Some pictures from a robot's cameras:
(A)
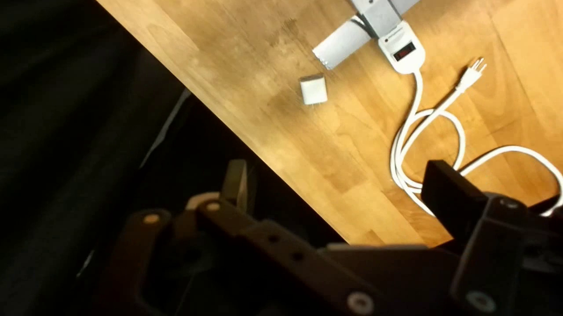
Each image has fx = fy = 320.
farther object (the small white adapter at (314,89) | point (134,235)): The small white adapter at (314,89).
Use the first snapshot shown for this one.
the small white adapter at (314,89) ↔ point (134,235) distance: 0.48 m.
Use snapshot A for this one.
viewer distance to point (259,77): 0.57 m.
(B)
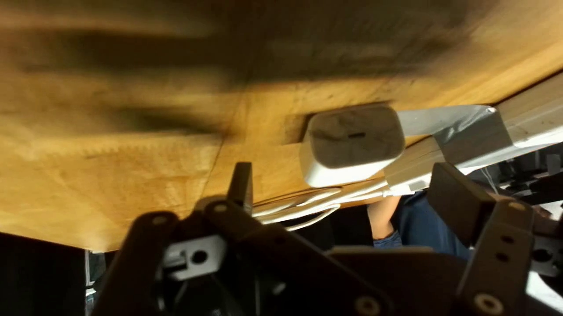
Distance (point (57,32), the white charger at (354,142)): 0.11 m.
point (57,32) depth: 0.07 m.
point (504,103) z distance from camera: 0.18 m.
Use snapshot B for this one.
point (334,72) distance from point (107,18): 0.07 m.
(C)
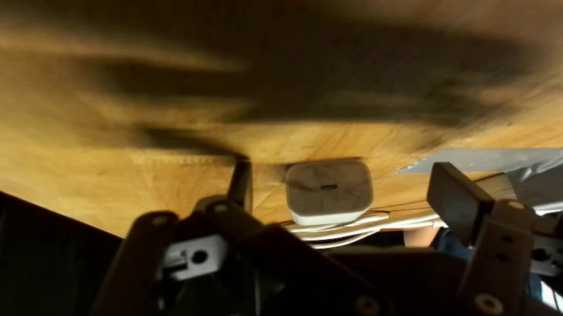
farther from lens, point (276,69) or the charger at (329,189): The charger at (329,189).
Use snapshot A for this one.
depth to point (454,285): 0.07 m.
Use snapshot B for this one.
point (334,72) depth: 0.11 m.
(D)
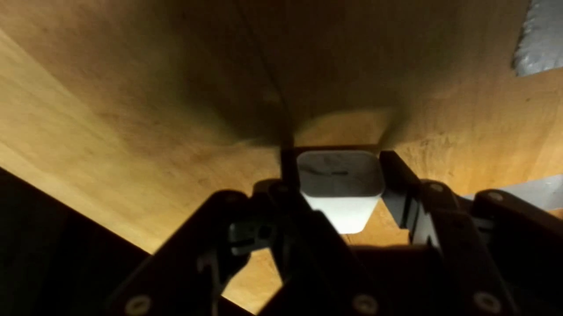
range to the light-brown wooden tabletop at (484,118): 0.15 m.
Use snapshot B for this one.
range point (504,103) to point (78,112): 0.20 m.
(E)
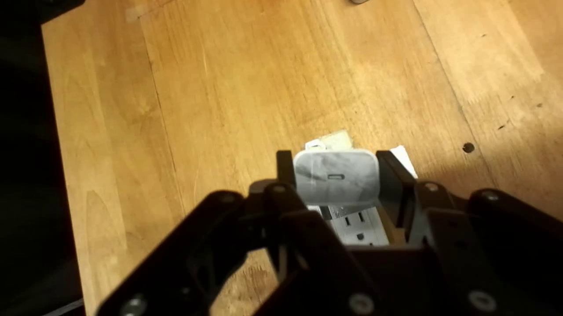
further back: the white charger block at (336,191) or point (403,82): Point (403,82).
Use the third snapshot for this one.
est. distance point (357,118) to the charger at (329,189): 0.05 m.
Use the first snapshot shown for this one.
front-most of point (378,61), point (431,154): Point (378,61).
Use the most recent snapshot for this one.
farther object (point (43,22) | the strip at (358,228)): Point (43,22).
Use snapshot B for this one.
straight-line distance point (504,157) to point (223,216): 0.18 m.
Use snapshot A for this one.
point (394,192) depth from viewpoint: 0.68 m.
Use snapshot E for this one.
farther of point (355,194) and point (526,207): Point (355,194).
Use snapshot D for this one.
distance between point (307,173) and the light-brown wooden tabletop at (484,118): 0.09 m.
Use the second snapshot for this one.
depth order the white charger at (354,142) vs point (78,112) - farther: The white charger at (354,142).
